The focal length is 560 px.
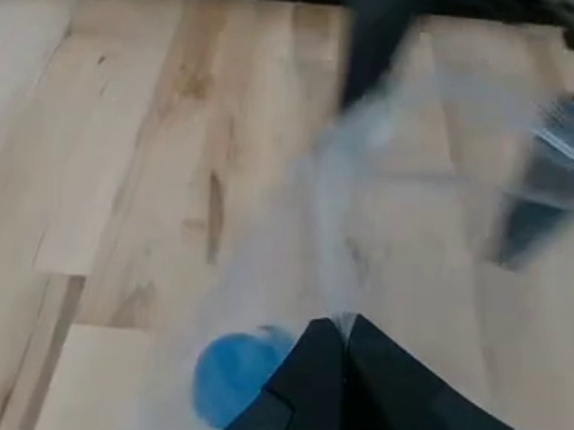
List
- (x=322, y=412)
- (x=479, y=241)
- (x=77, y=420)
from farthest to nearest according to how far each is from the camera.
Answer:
(x=479, y=241)
(x=77, y=420)
(x=322, y=412)

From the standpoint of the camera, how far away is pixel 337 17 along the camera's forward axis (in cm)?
51.3

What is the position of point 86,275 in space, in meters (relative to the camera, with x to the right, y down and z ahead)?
(-0.114, 0.035, 0.314)

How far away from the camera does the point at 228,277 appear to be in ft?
1.04

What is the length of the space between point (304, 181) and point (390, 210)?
0.06 metres

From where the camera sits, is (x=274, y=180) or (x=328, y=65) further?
(x=328, y=65)

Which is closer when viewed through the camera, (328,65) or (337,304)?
(337,304)

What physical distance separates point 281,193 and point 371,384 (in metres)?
0.29

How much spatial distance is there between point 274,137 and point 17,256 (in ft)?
0.61

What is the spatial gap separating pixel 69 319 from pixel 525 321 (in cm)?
25.3

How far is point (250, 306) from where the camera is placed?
0.31 m

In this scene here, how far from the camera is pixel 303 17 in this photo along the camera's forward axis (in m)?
0.51

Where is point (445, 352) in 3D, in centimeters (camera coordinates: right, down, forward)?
(8.5, 7.4, 29.5)

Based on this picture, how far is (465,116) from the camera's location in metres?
0.43

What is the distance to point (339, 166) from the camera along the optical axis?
386mm

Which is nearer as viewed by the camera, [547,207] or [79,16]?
[547,207]

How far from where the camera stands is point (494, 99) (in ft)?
1.48

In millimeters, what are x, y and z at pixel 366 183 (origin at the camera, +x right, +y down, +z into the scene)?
(54, -21, 377)

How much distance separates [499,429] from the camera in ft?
0.20

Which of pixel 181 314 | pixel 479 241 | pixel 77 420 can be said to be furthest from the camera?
pixel 479 241

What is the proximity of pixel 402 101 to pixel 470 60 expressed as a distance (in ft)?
0.31

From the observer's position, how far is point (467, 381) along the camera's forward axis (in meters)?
0.28

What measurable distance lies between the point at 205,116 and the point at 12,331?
7.90 inches
